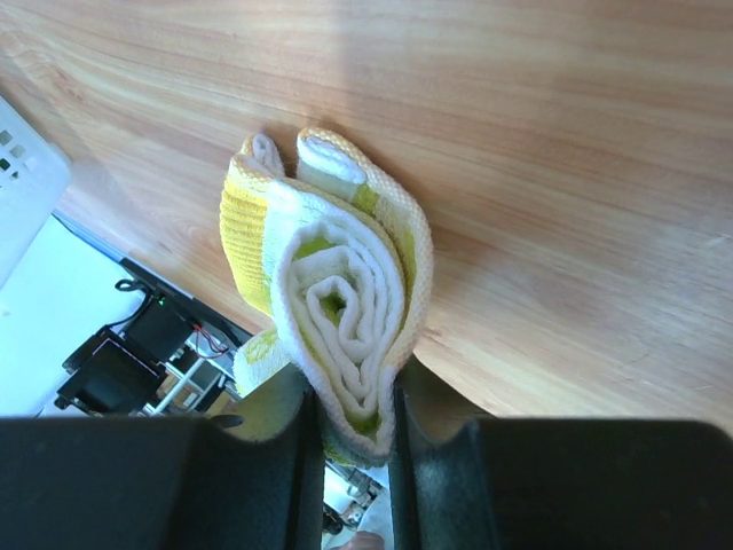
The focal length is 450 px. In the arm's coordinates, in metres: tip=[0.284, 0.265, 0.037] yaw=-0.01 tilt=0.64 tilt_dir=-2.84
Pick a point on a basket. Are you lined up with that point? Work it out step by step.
Basket: pixel (34, 169)
Spot straight below the gripper: (395, 284)
Error right in the picture ≈ -0.266 m
Error up in the picture ≈ -0.080 m, after correcting for the viewing angle (in raw pixels, the point is above the landing spot)
Picture right, in the arm's axes = (cos(yaw), sin(yaw)) = (cos(-0.01), sin(-0.01)) = (1.000, -0.010)
Picture up, in the arm's axes = (-sin(yaw), cos(yaw)) = (0.010, 1.000)
Move = error right * picture right + error up * picture up = -0.266 * (1.000, -0.010) + (-0.080) * (0.010, 1.000) = (-0.267, -0.077) m
Target = tip + move = (0.284, 0.265) + (-0.267, -0.077) = (0.017, 0.188) m
Distance to move = sqrt((-0.267)^2 + (-0.077)^2) = 0.278 m
Lined up (within 0.02 m)? 0.278 >= 0.02, so no
